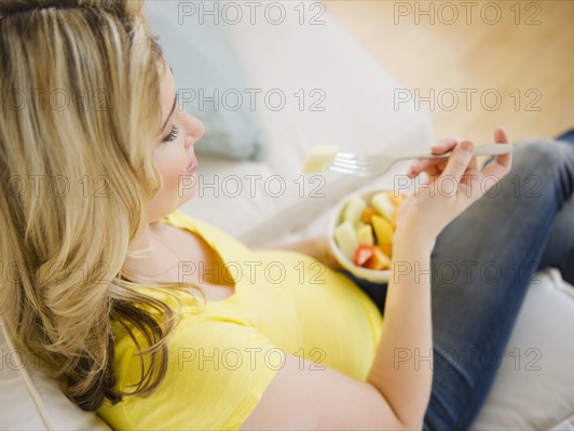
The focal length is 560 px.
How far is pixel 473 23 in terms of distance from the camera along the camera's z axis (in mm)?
1747

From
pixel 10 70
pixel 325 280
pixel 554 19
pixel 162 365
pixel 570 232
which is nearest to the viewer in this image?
pixel 10 70

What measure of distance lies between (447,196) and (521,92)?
1.00 meters

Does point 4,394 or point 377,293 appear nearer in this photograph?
point 4,394

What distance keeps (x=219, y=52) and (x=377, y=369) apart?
28.2 inches

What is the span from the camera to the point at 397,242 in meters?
0.80

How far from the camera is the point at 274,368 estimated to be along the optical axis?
63cm

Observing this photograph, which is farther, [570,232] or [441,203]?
[570,232]

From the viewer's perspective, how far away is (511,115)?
62.5 inches

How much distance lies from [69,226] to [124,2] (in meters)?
0.22

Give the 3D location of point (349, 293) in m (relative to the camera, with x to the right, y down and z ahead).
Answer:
(0.10, 0.13, 0.92)

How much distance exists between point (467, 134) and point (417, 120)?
50cm

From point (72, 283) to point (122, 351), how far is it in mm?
112

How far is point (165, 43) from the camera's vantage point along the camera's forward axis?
3.53ft

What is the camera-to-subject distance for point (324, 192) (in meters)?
1.12

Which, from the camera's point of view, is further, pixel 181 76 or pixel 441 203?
pixel 181 76

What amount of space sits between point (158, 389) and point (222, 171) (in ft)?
1.92

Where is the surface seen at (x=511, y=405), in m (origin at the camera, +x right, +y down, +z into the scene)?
(0.35, 0.29, 0.87)

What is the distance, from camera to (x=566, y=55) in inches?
64.7

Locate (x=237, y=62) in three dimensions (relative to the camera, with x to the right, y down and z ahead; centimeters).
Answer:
(-10, -33, 120)

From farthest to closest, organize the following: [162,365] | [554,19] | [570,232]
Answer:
[554,19] → [570,232] → [162,365]

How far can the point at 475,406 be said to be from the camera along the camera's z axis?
859 mm

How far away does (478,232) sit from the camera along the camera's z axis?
939mm
